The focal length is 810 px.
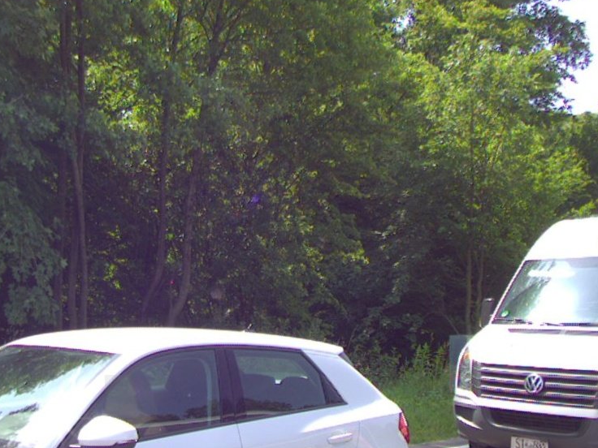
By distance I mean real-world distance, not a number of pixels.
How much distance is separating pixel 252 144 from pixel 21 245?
7.74 m

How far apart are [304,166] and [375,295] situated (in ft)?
34.2

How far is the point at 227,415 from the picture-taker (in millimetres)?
4977

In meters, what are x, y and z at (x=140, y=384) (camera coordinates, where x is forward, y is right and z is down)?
(3.89, -0.78, 0.76)

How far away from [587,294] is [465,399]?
11.7 feet

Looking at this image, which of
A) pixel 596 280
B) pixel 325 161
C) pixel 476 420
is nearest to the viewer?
pixel 476 420

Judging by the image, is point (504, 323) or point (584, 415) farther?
point (504, 323)

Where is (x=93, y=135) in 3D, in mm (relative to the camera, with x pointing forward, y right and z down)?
(11458, -2966, -1233)

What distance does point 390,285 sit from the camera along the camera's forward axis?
33.5 m

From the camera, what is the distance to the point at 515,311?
8817mm

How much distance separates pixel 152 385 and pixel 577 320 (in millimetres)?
5306

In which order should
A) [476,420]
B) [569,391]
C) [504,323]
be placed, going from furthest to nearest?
[504,323] → [476,420] → [569,391]

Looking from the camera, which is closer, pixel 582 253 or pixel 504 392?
pixel 504 392

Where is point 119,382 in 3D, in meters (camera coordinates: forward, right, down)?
(3.52, -0.80, 0.69)

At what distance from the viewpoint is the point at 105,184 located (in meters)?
18.7

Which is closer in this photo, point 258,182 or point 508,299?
point 508,299

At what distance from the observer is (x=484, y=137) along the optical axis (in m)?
34.8

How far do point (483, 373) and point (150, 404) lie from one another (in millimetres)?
4753

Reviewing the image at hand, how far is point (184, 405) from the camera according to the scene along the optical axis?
4120mm

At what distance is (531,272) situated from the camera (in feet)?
29.5

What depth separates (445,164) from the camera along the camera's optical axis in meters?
34.1

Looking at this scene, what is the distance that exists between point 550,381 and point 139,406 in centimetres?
463

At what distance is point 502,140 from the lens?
1392 inches
